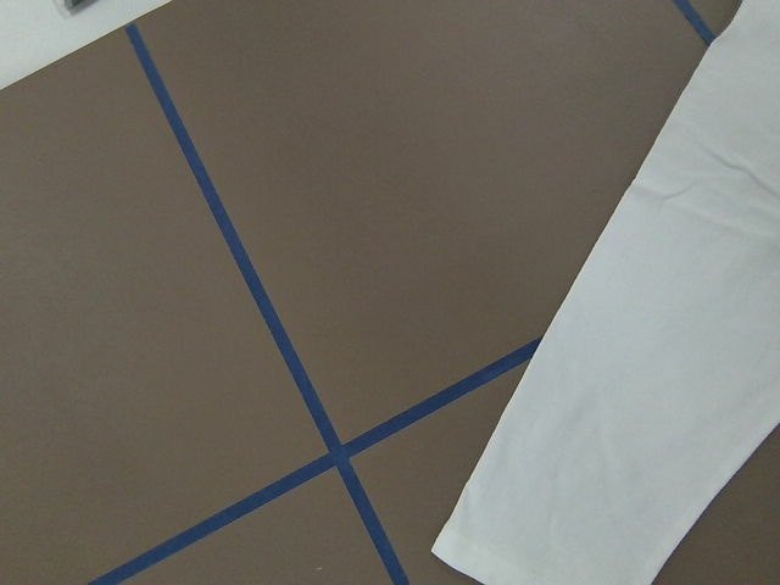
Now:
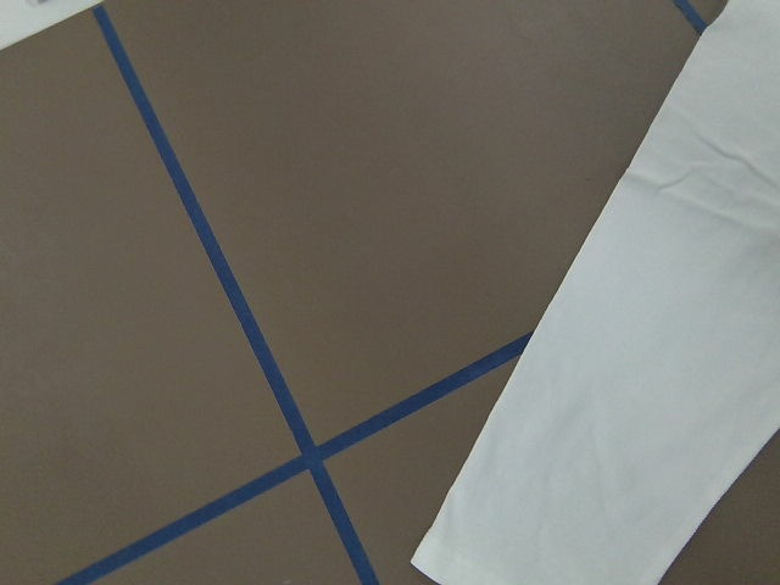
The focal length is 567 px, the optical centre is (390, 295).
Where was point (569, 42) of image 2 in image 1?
[579, 55]
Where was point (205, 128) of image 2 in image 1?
[232, 145]
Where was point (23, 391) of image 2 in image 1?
[73, 395]
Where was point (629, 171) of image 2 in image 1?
[635, 182]
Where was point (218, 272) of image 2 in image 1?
[248, 283]
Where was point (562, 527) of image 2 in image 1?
[570, 518]
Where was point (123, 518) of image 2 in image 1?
[168, 510]
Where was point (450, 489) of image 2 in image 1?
[466, 484]
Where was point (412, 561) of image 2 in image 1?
[432, 550]
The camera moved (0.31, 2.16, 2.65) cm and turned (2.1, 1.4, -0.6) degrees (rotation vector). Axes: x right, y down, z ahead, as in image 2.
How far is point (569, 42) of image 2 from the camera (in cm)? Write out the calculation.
Same point in image 1: (579, 55)
Lens distortion: small
With the camera's turn undone = (579, 55) rotated by (-2.1, -1.4, 0.6) degrees = (563, 83)
Disparity in y = 83 − 42 = 41 px
Pixels from centre = 83 − 295 = -212 px
Depth = (focal length × move down − pixels from centre × move ahead) / disparity = (567 × 2.16 − (-212) × 2.65) / 41 = (1224.72 − (-561.8)) / 41 = 1786.52 / 41 = 43.6 cm
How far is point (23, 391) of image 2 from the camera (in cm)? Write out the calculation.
Same point in image 1: (73, 395)
Lens distortion: small
With the camera's turn undone = (73, 395) rotated by (-2.1, -1.4, 0.6) degrees = (51, 415)
Disparity in x = 51 − 23 = 28 px
Pixels from centre = 51 − 390 = -339 px
Depth = (focal length × move right − pixels from centre × move ahead) / disparity = (567 × 0.31 − (-339) × 2.65) / 28 = (175.77 − (-898.35)) / 28 = 1074.12 / 28 = 38.4 cm
